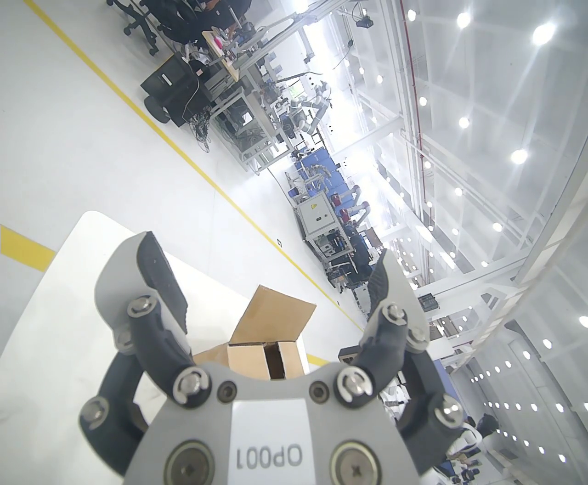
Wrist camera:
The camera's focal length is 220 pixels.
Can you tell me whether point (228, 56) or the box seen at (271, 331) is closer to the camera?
the box seen at (271, 331)
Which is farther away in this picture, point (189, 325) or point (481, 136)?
point (481, 136)
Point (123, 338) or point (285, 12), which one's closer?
point (123, 338)
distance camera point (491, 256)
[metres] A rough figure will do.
5.8 meters
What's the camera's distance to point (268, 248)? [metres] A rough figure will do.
3.0 meters
